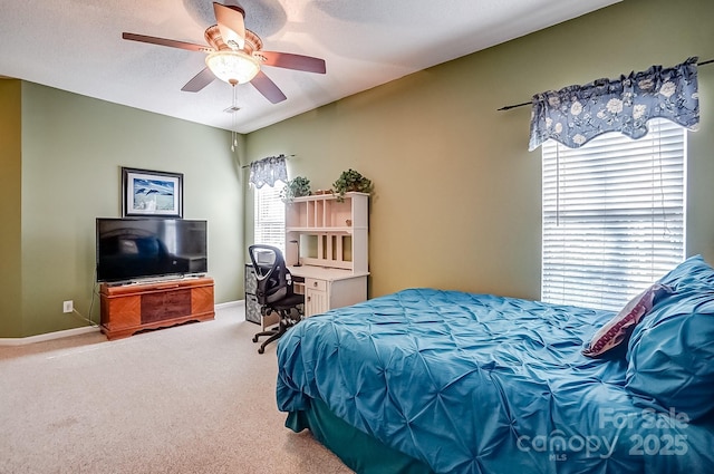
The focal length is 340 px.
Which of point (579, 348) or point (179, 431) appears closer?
point (579, 348)

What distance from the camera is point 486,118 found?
288 cm

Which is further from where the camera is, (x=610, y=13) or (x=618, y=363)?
(x=610, y=13)

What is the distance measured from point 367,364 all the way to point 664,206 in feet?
6.99

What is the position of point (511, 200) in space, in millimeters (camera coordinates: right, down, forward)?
(1252, -298, 2758)

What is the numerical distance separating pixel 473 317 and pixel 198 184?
432 cm

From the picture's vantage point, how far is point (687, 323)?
1.01 m

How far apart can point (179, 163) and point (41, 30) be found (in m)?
2.19

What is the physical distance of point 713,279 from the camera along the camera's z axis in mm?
1354

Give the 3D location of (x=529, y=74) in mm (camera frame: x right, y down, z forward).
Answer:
(1351, -1277, 2668)

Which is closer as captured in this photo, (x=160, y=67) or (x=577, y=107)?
(x=577, y=107)

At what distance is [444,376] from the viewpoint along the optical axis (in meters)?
1.34

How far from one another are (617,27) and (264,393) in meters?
3.57

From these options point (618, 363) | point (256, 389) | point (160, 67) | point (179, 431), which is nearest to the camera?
point (618, 363)

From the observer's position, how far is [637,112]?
6.97 feet

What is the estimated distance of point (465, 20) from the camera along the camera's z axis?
8.22 ft

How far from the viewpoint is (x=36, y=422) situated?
85.0 inches

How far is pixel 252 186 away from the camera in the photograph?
211 inches

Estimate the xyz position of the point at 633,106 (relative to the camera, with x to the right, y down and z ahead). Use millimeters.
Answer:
(1737, -821, 2141)

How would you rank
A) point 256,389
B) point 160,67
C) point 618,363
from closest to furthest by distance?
point 618,363, point 256,389, point 160,67

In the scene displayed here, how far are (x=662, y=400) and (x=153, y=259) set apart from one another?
4.58 metres

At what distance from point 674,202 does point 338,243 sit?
2907mm

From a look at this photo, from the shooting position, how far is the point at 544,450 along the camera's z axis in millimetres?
1081
